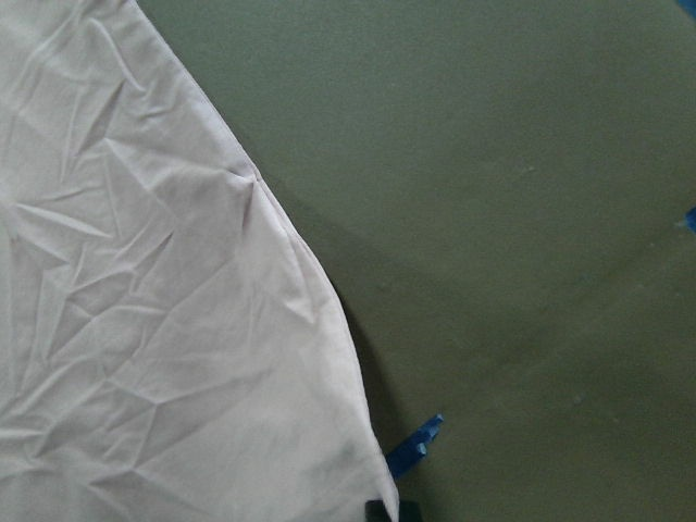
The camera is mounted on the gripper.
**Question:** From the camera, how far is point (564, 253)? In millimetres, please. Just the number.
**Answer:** 197

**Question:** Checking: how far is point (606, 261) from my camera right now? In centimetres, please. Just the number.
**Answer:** 19.4

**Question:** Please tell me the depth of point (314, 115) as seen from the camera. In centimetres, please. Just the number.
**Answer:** 21.8

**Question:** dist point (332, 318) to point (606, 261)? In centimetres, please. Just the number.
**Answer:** 10.9

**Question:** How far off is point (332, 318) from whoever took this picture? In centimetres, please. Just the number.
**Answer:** 20.5

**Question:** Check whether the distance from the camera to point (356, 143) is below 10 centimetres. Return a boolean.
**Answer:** False

